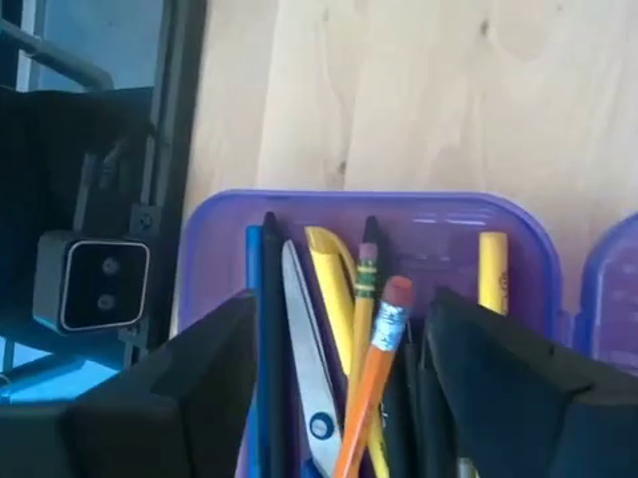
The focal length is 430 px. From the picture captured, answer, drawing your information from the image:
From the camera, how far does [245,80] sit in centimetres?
21.1

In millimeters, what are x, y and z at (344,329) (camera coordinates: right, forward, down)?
(10, 173, 37)

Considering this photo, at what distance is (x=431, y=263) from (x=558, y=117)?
6.7 centimetres

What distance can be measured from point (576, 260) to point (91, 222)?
20.0 cm

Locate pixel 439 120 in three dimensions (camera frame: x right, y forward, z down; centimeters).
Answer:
(4.6, 16.7, -4.6)

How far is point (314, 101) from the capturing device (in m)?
0.19

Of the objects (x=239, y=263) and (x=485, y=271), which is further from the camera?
(x=239, y=263)

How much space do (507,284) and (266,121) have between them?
12.7 cm

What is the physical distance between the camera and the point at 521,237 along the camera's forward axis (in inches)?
5.97

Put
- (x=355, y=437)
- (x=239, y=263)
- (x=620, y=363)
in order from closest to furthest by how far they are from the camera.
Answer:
(x=620, y=363), (x=355, y=437), (x=239, y=263)

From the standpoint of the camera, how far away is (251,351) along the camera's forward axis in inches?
3.52

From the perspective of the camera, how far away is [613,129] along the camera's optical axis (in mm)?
141

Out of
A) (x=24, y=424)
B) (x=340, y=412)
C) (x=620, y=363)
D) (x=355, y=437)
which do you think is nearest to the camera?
(x=24, y=424)

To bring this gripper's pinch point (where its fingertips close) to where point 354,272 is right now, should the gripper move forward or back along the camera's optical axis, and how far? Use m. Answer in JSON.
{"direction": "forward", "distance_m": 0.068}

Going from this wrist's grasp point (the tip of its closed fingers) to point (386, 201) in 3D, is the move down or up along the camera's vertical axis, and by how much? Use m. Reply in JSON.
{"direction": "up", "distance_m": 0.034}

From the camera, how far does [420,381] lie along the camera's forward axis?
0.16 m

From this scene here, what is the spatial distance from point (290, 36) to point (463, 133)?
0.309ft

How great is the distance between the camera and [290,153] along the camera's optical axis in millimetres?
198

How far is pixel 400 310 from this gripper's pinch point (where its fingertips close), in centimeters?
4.8

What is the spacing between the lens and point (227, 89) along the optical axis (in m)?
0.22

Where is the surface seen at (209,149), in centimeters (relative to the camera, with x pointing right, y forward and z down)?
(-5.7, 22.1, -4.6)

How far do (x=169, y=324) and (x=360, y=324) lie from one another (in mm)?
121

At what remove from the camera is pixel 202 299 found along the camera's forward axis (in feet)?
0.72

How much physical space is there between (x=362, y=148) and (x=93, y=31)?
1.65 meters

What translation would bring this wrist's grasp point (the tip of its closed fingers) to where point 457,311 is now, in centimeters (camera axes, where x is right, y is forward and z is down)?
(2.1, -1.8, -0.3)

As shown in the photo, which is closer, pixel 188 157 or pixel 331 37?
pixel 331 37

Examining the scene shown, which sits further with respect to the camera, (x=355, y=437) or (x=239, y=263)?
(x=239, y=263)
